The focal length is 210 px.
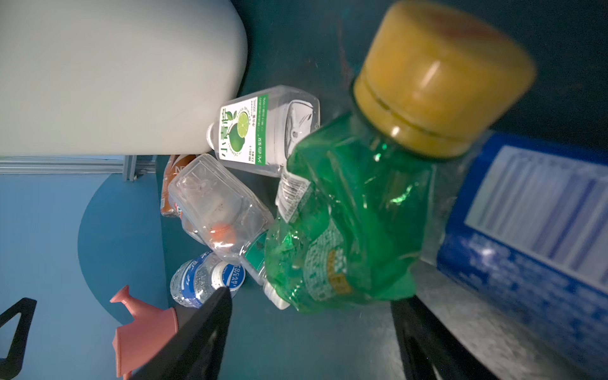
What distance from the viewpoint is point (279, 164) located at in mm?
157

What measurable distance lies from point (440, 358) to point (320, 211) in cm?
5.6

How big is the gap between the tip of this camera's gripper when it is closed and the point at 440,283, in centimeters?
7.6

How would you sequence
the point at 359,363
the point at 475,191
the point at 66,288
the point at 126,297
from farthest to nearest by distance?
the point at 66,288 → the point at 126,297 → the point at 359,363 → the point at 475,191

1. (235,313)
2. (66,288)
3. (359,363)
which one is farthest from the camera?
(66,288)

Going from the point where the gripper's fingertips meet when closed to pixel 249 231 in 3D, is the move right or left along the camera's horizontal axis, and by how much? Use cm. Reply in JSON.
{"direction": "left", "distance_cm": 4.8}

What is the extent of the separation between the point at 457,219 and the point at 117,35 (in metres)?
0.261

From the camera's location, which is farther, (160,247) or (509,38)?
(160,247)

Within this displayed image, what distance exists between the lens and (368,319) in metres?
0.146

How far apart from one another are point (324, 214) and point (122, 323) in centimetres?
81.0

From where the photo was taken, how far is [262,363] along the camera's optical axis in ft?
0.806

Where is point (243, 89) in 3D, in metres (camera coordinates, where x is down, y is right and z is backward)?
(-0.106, -0.083, -0.281)

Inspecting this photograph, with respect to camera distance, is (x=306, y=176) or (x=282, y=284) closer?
(x=306, y=176)

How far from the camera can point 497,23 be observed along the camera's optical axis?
9.7 centimetres

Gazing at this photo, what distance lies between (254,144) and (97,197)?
0.799 metres

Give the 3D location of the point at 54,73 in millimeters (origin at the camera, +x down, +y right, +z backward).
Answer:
(-76, -201, -170)

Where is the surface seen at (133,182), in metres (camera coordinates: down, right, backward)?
(0.023, -0.598, -0.738)

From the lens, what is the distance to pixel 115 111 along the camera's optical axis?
0.212 m

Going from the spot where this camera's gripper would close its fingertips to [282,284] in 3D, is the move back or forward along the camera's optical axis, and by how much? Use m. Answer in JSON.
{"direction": "forward", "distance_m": 0.030}

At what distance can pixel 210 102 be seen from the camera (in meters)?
0.257

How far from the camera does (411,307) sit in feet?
0.253

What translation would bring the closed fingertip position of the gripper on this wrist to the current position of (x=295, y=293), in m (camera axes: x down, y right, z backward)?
(0.008, -0.004, -0.018)

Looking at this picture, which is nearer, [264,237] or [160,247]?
[264,237]

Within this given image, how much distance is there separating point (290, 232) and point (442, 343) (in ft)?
0.236

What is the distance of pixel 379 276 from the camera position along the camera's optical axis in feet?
0.232

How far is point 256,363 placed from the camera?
25.6 cm

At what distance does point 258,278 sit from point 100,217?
773mm
